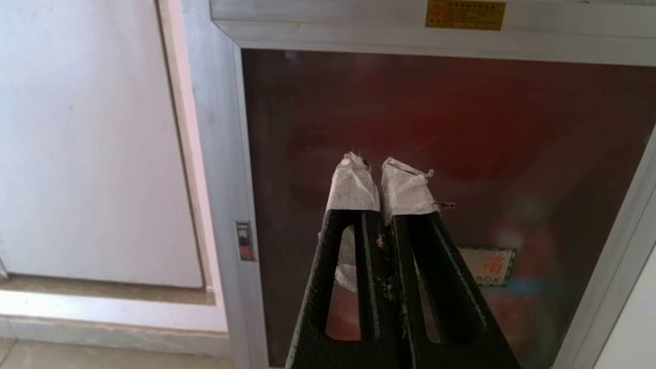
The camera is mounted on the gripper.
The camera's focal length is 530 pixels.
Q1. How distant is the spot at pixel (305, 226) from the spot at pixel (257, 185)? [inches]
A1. 4.1 inches.

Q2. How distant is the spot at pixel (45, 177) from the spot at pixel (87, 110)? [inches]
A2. 8.6 inches.

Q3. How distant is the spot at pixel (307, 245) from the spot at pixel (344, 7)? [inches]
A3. 15.8 inches.

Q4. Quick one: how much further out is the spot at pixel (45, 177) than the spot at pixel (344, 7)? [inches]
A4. 19.7 inches.

